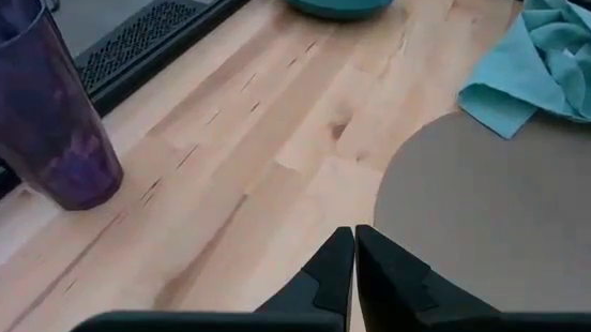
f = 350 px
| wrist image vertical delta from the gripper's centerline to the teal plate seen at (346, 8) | up by 0.12 m |
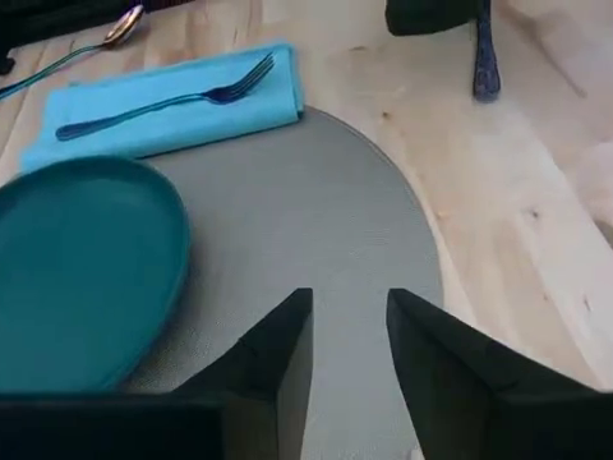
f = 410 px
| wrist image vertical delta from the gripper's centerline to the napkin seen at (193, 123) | up by 0.02 m |
